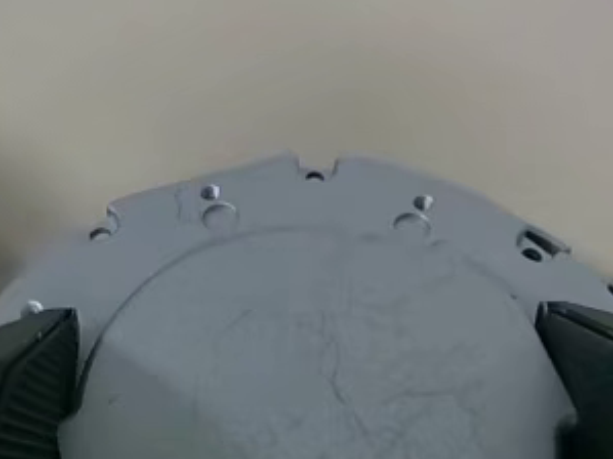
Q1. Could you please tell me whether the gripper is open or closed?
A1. The gripper appears to be open, with its two dark fingers set wide apart.

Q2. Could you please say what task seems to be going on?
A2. Apparently gripping or handling a round grey part.

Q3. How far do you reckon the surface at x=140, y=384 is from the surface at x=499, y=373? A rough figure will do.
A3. 40 millimetres

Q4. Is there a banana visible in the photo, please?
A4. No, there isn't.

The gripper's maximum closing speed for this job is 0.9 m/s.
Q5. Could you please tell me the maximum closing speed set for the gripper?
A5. It is 0.9 m/s.

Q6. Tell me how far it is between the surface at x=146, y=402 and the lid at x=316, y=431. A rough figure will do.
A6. 19 millimetres

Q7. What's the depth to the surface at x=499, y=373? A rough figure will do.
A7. 92 millimetres

